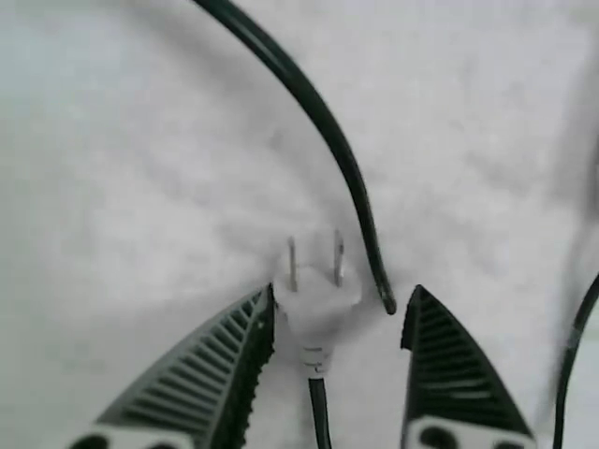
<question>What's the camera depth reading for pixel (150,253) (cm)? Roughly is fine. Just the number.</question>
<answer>12</answer>
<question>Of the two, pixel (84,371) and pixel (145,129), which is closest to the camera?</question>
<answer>pixel (145,129)</answer>
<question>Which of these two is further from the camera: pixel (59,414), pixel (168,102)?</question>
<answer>pixel (59,414)</answer>
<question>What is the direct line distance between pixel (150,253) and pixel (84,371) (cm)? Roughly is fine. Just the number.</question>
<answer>5</answer>
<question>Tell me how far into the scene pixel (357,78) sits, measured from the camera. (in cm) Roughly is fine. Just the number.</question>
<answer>10</answer>
